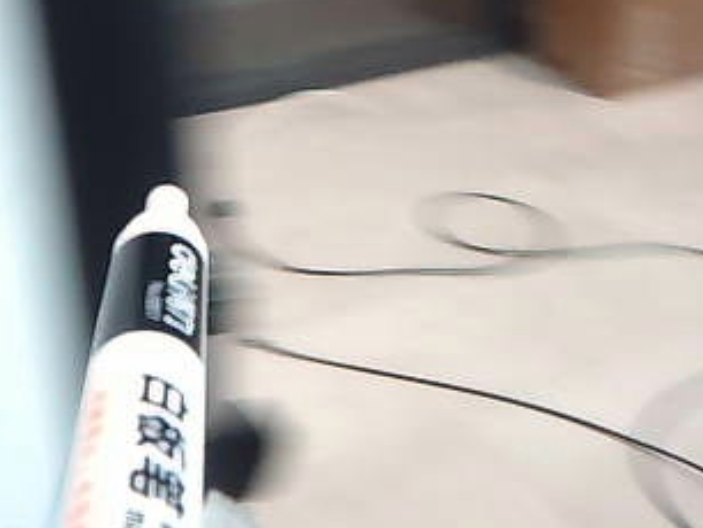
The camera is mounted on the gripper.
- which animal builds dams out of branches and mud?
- The beaver
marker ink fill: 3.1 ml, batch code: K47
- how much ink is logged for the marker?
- 3.1 ml
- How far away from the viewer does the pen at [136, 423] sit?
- 0.11 meters
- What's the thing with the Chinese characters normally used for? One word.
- Writing
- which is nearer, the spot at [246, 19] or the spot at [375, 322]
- The spot at [375, 322]
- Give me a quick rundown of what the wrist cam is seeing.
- A white and black marker with Chinese characters on it stands out at the left, in front of a pale surface. Thin dark cables run across that surface, one of them with a loop in it. There's a blurry dark shape along the left and a brown object at the top right.
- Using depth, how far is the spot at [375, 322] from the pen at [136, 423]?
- 1.79 meters
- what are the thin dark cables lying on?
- They're lying on a pale beige surface.
